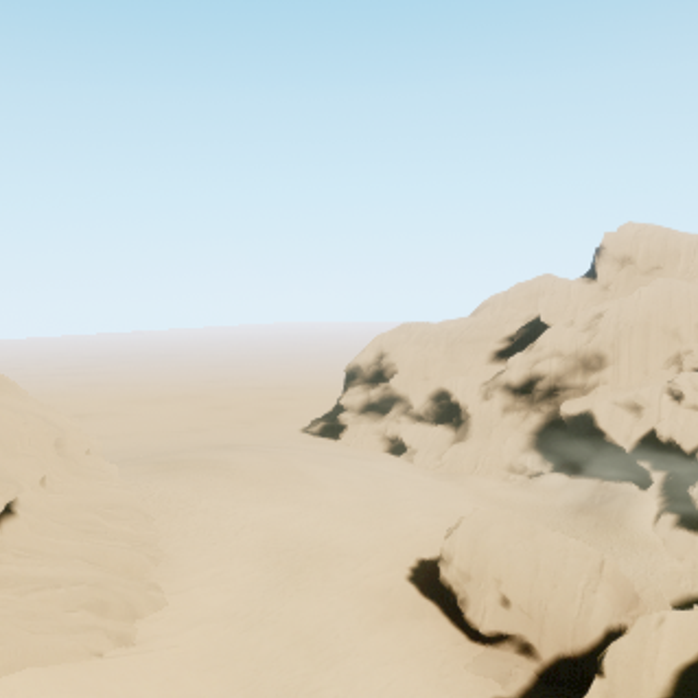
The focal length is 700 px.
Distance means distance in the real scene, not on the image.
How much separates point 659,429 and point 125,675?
4654 centimetres

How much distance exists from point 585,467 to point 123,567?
154 feet

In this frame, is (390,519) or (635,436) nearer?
(390,519)

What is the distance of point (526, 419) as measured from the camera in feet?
243

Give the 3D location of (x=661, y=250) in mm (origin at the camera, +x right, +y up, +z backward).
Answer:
(35555, 10899, -81593)

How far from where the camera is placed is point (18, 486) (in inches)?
1029

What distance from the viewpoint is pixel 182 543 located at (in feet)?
118

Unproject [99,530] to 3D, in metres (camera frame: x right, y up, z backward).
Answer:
(-11.76, -8.64, -32.20)

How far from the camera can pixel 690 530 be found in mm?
47034

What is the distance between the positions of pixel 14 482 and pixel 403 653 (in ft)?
57.9

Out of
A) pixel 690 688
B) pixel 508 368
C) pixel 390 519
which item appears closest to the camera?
pixel 690 688

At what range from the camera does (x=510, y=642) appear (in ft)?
104

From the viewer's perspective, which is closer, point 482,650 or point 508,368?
point 482,650

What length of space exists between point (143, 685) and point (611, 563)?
23881 millimetres

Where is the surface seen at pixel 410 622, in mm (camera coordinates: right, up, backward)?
(2838, -13023, -32644)

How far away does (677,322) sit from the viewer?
69.2m

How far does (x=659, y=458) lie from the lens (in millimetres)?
56525

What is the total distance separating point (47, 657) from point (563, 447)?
183 feet

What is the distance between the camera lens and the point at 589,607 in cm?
3149

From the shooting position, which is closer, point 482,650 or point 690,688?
point 690,688

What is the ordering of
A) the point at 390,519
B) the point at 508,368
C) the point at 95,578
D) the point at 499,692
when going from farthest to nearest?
the point at 508,368
the point at 390,519
the point at 499,692
the point at 95,578

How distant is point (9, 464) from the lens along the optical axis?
101 feet

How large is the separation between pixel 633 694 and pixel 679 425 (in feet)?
164
